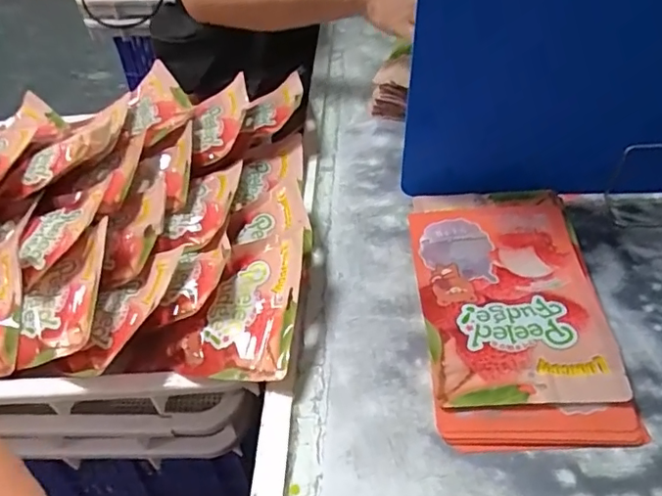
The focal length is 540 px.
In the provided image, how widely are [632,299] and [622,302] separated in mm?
11

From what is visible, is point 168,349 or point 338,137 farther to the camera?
point 338,137

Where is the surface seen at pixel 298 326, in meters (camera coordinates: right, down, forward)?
(-0.030, 0.072, 0.493)

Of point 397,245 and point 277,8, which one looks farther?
point 277,8

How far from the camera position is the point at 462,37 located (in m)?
0.503

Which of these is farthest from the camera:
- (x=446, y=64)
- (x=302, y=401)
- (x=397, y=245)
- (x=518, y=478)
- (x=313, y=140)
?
(x=313, y=140)

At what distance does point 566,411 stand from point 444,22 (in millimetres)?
342

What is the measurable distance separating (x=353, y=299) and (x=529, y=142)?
0.964 feet

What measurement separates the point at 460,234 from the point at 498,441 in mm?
210

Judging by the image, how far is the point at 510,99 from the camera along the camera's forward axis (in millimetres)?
595

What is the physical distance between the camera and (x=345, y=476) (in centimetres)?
42.1

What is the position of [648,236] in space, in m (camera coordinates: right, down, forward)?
(0.340, -0.012, 0.596)

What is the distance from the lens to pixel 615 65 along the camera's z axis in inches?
23.99

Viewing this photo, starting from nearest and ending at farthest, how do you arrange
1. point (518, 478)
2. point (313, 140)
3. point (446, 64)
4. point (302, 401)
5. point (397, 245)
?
point (518, 478) < point (302, 401) < point (446, 64) < point (397, 245) < point (313, 140)

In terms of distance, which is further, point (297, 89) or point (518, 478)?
point (297, 89)

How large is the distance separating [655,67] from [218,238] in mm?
521

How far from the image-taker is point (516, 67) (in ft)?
1.839

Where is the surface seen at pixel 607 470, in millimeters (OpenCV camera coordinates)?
(212, 170, 419)

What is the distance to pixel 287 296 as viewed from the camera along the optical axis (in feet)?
1.656

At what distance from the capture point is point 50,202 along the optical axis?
0.661 meters

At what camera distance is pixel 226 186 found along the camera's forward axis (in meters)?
0.655

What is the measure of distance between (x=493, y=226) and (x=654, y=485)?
26.4cm

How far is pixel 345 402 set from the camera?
18.29 inches
